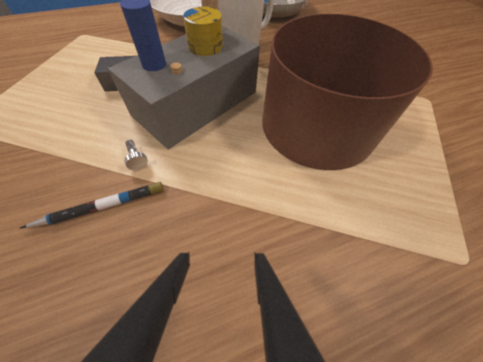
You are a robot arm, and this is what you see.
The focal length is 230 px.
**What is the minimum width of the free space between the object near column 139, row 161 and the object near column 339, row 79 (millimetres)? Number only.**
149

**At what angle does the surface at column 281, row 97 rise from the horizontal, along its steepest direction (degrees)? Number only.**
90

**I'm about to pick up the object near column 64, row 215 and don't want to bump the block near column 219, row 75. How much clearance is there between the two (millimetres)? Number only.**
51

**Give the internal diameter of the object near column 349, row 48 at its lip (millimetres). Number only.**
152

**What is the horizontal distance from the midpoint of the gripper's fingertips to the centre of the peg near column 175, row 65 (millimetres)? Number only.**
219

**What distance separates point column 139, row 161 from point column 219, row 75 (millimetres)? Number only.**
136

